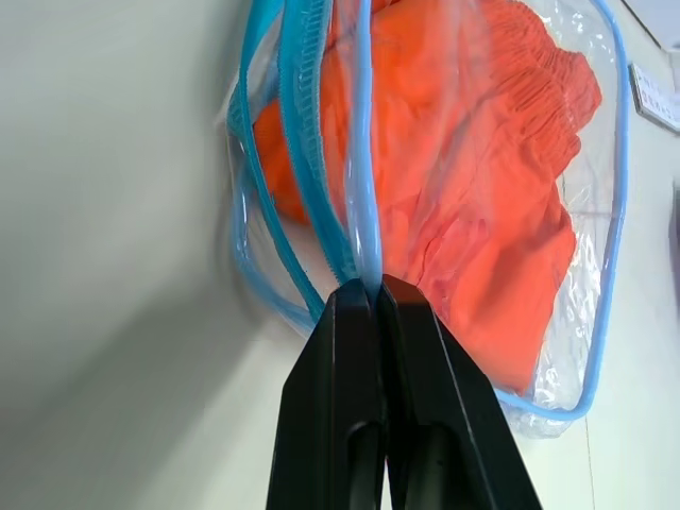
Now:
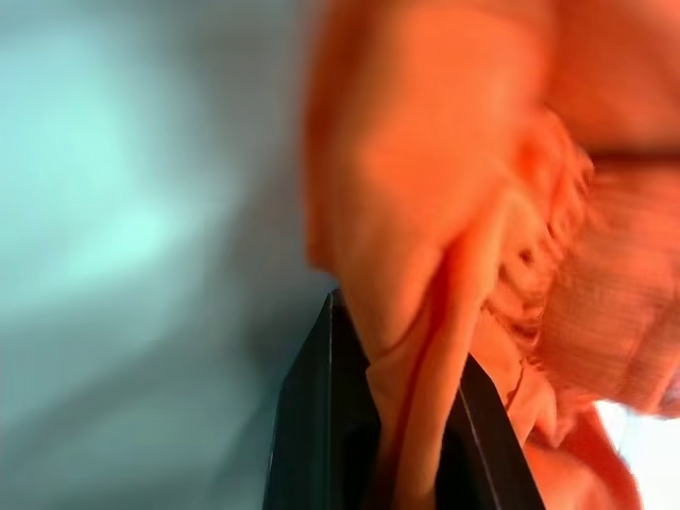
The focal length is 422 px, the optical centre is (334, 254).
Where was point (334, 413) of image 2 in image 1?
on the gripper
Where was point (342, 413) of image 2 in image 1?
on the gripper
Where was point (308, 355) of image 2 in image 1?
on the gripper
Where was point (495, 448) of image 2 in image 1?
on the gripper
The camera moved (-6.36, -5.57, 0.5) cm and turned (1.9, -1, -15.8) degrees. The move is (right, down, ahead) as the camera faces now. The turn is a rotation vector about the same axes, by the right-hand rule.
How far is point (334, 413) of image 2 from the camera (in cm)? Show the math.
In image 1: it moves with the camera, so can't triangulate
Depth by eye ≈ 5.7 cm
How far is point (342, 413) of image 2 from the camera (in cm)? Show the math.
In image 1: it moves with the camera, so can't triangulate
Depth by eye ≈ 5.7 cm
